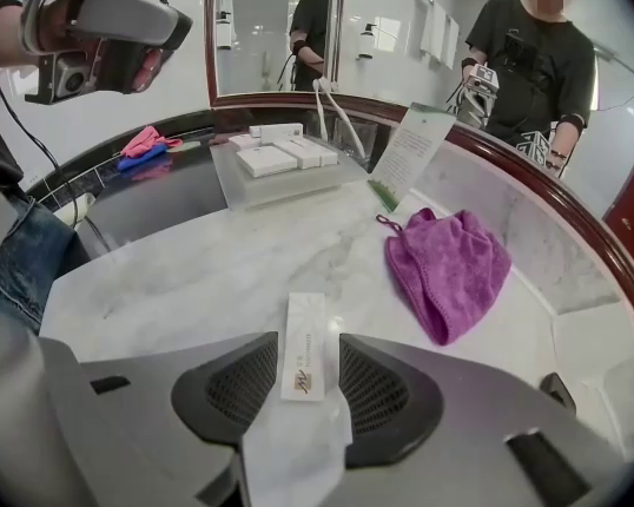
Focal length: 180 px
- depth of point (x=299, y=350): 10.4 cm.
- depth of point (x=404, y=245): 17.6 cm.
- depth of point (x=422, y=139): 18.6 cm.
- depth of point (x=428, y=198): 27.1 cm.
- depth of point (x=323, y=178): 21.9 cm.
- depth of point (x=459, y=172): 21.1 cm.
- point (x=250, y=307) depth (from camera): 13.6 cm.
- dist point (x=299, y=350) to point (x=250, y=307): 5.6 cm.
